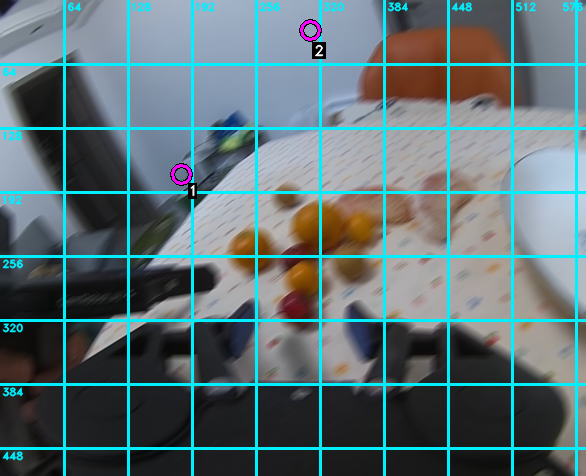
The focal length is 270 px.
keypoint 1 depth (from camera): 236 centimeters
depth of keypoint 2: 127 centimeters
